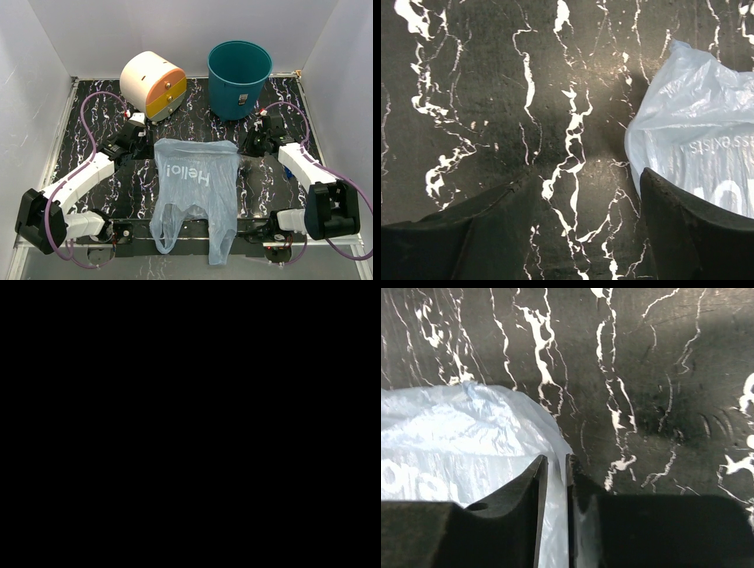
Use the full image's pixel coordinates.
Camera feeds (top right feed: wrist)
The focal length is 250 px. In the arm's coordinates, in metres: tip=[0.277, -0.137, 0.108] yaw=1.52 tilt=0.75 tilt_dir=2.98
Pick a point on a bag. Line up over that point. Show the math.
Bag: at (746, 133)
Going straight down, the gripper lands at: (578, 147)
Offset right in the image ≈ 0.141 m
Offset up in the image ≈ 0.016 m
Image right, in the arm's axes = (cos(yaw), sin(yaw)) = (cos(1.52), sin(1.52)) = (0.051, 0.999)
Image up, in the arm's axes = (-sin(yaw), cos(yaw)) = (-0.999, 0.051)
Move = offset right × image right + offset up × image up = 0.141 × (0.051, 0.999) + 0.016 × (-0.999, 0.051) = (-0.009, 0.142) m
Goal = tip + move = (0.277, -0.137) + (-0.009, 0.142) = (0.268, 0.005) m
Length of the move = √((-0.009)² + 0.142²) = 0.142 m
Lined up before the move (within 0.02 m)? 0.142 ≥ 0.02, so no
